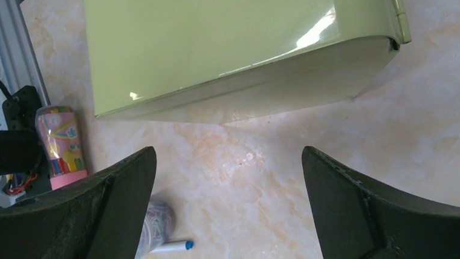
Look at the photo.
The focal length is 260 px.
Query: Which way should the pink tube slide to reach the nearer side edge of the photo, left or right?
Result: Left
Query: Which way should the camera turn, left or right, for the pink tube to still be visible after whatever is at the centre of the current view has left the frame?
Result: Left
